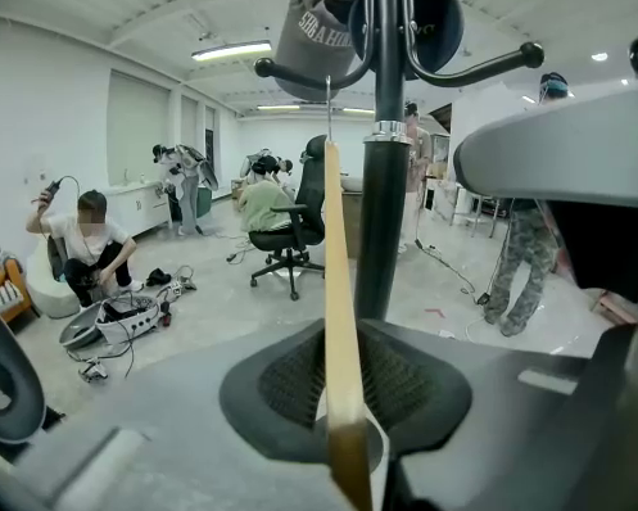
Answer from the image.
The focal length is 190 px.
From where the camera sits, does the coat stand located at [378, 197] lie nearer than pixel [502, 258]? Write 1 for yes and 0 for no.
1

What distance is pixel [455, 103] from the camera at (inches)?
107.1 in.

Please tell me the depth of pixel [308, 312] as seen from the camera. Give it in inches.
54.0 in.

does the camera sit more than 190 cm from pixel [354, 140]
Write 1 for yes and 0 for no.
1

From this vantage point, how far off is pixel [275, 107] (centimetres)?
422.4 cm.

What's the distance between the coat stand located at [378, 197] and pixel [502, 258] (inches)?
53.4 in.

